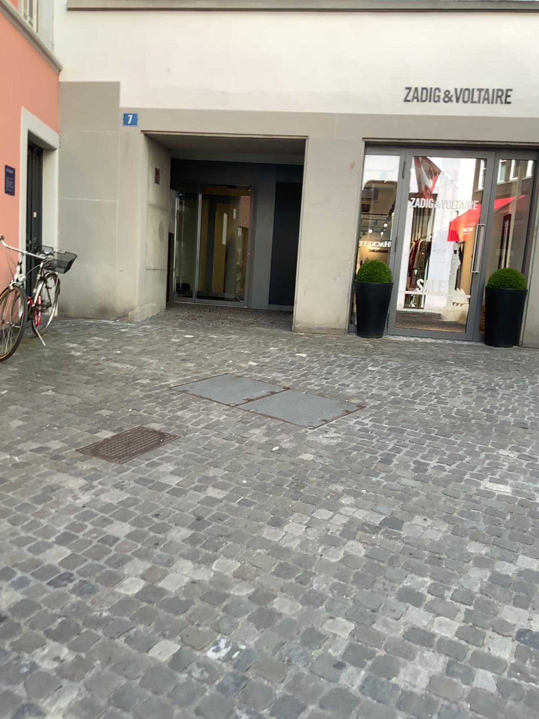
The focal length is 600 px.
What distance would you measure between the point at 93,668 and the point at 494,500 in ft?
6.70

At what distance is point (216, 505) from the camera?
281 cm

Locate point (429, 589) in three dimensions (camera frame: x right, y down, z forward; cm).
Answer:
(59, 86, 222)

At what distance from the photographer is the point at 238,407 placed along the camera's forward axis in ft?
14.2

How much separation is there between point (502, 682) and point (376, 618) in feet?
1.41

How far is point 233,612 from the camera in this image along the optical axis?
6.73 ft

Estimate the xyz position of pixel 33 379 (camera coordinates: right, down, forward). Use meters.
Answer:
(-1.92, 0.18, 4.86)

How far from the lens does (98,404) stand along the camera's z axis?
428 centimetres

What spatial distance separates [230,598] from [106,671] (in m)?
0.50

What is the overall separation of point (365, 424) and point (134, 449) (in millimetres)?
1548

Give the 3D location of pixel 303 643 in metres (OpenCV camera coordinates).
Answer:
(0.10, 0.91, 1.91)

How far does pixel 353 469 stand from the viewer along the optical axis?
3.30 meters

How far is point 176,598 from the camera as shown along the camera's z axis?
2.12 m

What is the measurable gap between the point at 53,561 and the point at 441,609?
1461 millimetres

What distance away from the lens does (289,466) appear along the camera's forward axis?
10.8ft

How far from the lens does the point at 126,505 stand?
2.79 metres

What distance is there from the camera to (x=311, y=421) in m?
4.08

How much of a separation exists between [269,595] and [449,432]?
2192mm
